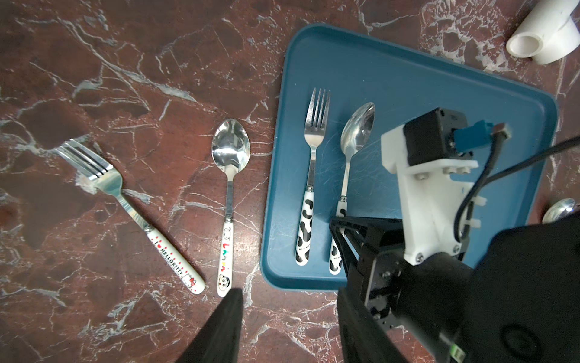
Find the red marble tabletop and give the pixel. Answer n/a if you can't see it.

[94, 94]

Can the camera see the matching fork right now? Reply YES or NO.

YES

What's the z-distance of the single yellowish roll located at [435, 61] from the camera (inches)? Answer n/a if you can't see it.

n/a

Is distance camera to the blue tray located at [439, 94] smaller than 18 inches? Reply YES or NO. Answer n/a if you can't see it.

YES

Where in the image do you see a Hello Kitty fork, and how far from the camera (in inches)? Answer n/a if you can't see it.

[125, 201], 7.7 inches

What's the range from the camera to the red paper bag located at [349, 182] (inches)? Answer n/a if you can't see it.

n/a

